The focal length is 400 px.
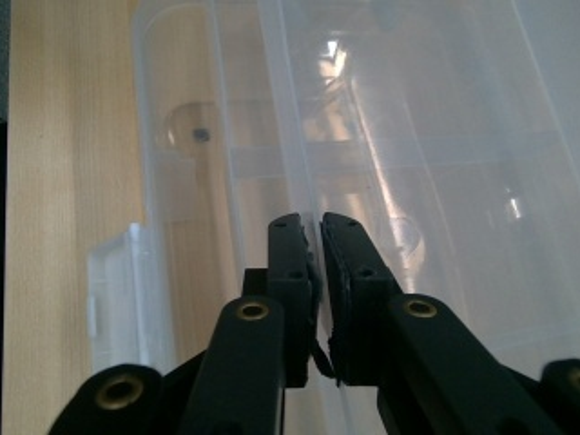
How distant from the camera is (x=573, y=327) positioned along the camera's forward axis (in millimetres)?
206

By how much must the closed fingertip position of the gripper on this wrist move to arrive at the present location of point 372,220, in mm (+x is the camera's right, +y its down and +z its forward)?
(36, -5, 90)

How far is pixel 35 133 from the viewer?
0.866 ft

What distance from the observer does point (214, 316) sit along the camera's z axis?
0.838ft

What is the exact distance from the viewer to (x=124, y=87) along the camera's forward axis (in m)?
0.289

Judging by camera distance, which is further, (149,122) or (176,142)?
(176,142)

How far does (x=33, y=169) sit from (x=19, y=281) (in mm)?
75

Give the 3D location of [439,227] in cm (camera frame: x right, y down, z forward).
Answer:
(7.7, 0.5, 20.6)

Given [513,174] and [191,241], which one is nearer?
[513,174]

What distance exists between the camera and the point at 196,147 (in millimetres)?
288

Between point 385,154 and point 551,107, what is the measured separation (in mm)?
106

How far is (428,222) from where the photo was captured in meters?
0.205

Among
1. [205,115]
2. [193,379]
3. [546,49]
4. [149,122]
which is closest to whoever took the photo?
[193,379]

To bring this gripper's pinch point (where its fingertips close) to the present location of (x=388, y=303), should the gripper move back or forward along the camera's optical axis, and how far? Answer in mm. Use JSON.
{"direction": "back", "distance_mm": 43}

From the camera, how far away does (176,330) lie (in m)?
0.247

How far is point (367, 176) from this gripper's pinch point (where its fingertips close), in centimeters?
10.1

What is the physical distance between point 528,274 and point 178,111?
0.250 meters

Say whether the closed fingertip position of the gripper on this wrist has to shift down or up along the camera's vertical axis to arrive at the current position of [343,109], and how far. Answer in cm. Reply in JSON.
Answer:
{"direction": "up", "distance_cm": 6.2}

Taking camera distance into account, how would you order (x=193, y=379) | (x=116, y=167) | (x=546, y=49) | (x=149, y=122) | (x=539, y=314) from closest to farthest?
(x=193, y=379) < (x=149, y=122) < (x=539, y=314) < (x=546, y=49) < (x=116, y=167)

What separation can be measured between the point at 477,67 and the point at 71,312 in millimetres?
277

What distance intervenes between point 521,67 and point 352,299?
0.709ft

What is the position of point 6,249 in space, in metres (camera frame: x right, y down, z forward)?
(-0.177, 0.020, 0.238)

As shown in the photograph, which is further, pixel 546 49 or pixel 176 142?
pixel 176 142

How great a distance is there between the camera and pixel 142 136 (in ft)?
0.571

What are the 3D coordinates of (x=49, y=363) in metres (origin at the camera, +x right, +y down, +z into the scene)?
(-0.141, 0.086, 0.226)

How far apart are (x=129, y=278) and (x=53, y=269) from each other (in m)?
0.118

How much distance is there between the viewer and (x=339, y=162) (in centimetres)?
20.1
